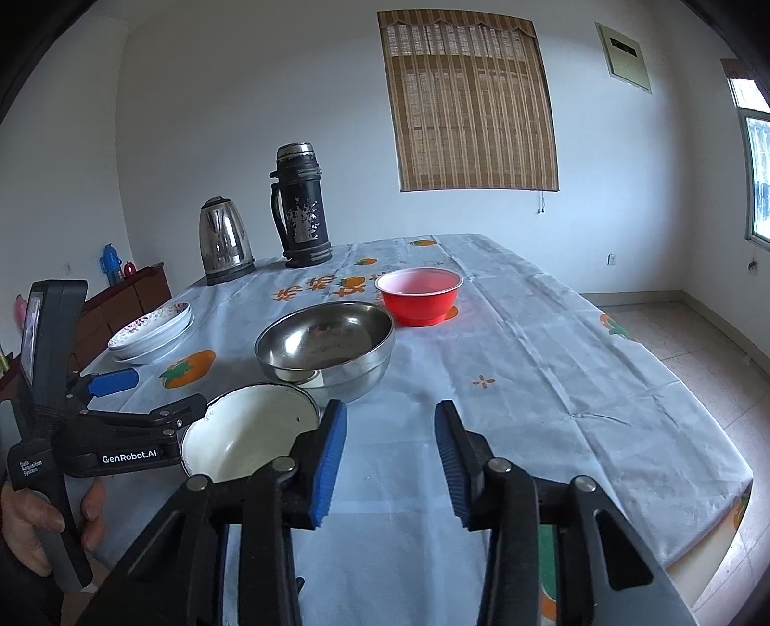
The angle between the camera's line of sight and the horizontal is 24 deg.
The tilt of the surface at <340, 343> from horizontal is 24 deg.
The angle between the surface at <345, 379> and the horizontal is 78 deg.
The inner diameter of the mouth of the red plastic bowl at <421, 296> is 105 millimeters.
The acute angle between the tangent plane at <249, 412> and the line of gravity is 15 deg.
